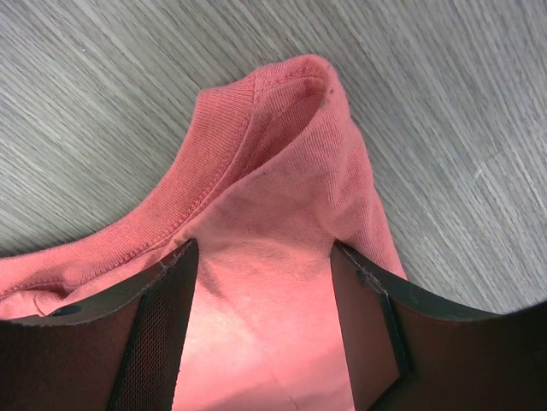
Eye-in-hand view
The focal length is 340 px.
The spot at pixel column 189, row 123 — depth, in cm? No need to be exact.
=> 13 cm or so.
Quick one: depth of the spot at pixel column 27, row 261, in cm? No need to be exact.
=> Depth: 15 cm.
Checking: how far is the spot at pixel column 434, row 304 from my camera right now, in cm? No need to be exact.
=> I'd say 8 cm.
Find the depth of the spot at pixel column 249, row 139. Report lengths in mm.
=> Close to 128 mm.
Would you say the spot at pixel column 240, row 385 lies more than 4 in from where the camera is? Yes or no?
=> yes
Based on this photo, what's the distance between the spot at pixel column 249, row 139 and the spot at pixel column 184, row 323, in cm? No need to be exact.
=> ~7 cm
